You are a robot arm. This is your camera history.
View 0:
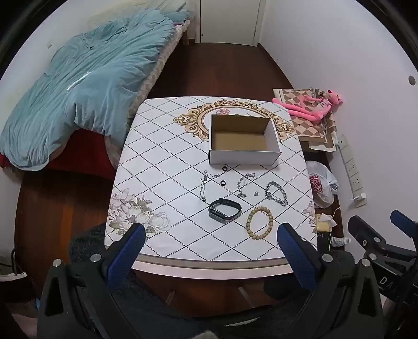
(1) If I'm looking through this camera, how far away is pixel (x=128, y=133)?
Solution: 46.5 cm
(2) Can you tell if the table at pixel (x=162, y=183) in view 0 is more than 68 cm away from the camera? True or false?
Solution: false
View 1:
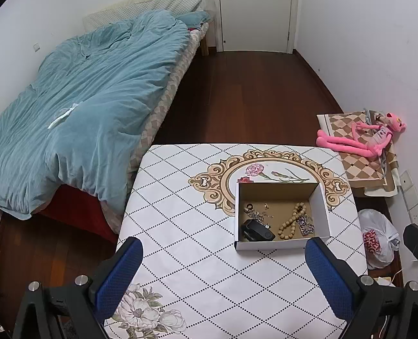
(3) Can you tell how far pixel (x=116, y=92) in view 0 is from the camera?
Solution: 39.3 cm
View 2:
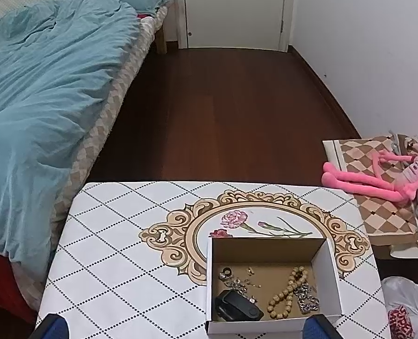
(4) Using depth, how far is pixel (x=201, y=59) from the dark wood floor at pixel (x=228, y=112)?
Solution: 80.7 cm
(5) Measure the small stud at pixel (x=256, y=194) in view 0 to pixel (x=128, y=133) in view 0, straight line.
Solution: 43.1 cm
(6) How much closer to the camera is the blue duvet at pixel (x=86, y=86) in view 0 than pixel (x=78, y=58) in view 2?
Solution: 40.2 cm
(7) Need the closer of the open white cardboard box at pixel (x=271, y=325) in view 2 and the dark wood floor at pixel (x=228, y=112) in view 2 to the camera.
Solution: the open white cardboard box
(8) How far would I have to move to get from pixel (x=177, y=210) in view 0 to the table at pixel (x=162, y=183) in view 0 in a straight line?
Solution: 8.5 cm
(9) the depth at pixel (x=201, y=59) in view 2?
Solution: 213.8 cm
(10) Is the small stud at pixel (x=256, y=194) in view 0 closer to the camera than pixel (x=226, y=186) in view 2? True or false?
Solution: true
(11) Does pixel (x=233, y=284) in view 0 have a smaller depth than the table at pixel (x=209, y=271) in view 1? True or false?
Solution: false
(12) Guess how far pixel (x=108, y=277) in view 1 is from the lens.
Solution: 7.2 cm
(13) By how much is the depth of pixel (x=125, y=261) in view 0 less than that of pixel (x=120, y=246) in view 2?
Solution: 36.9 cm
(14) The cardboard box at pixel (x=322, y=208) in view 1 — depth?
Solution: 33.4 cm
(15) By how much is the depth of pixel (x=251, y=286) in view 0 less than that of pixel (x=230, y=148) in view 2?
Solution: 74.5 cm
